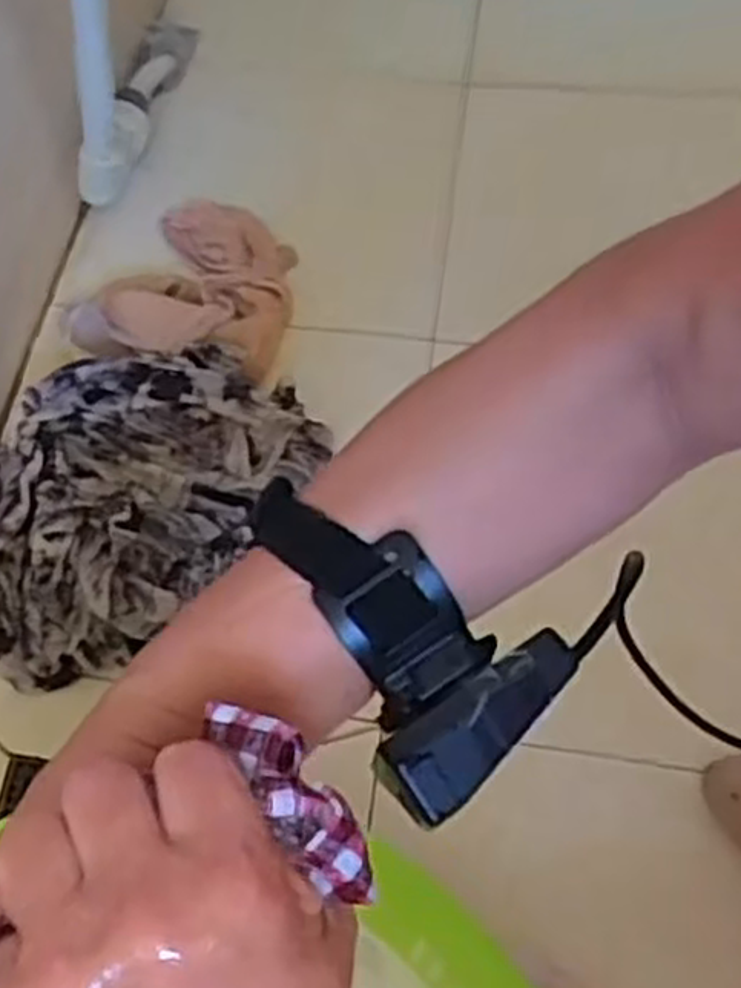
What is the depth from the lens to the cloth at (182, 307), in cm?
83.2
